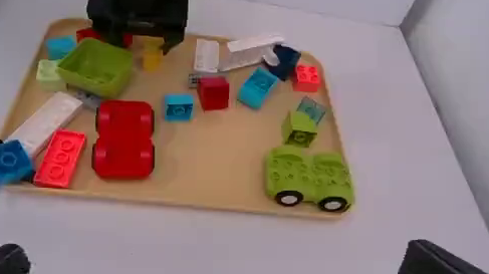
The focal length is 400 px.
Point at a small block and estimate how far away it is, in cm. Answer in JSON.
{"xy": [55, 173], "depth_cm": 37.9}
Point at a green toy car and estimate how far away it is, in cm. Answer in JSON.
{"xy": [298, 178], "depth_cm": 41.4}
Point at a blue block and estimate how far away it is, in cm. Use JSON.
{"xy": [6, 161], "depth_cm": 36.4}
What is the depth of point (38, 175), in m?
0.373
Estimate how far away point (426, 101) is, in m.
0.582
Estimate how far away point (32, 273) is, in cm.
33.2
